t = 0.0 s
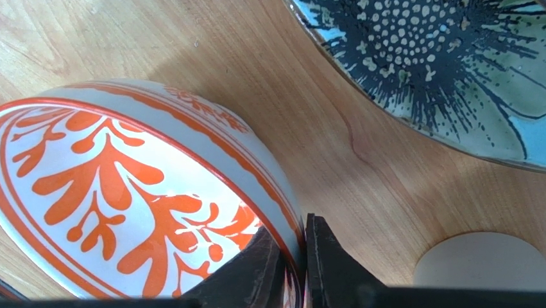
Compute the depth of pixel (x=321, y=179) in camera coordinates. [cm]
about 18.2 cm
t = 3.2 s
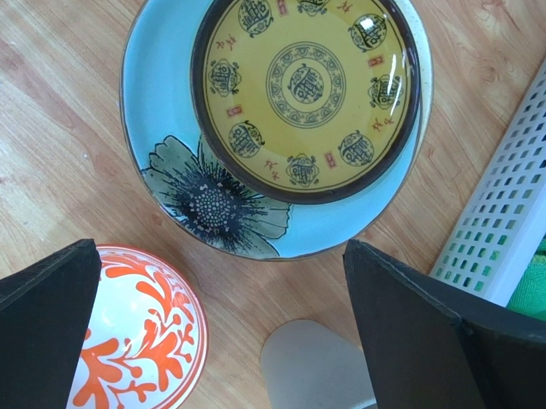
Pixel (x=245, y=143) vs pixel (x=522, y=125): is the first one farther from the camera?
no
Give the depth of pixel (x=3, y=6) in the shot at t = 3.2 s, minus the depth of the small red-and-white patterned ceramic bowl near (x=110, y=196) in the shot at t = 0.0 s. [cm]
7.3 cm
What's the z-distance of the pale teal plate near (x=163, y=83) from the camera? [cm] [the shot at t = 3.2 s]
about 24.8 cm
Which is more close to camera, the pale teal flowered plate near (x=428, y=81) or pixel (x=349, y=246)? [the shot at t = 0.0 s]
the pale teal flowered plate near (x=428, y=81)
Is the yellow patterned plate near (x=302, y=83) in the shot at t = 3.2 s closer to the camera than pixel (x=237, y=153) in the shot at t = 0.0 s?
no
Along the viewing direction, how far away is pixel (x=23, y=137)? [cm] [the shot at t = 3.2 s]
about 26.0 cm
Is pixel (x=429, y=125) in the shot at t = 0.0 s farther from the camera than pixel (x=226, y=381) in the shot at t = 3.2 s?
no
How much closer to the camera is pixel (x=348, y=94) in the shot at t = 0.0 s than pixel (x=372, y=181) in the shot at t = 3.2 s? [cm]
12.9 cm
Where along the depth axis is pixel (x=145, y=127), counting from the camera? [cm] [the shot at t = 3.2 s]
about 24.7 cm
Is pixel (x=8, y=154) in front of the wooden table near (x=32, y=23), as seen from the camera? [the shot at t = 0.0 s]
yes
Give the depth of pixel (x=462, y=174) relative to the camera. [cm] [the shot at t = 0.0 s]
about 16.7 cm
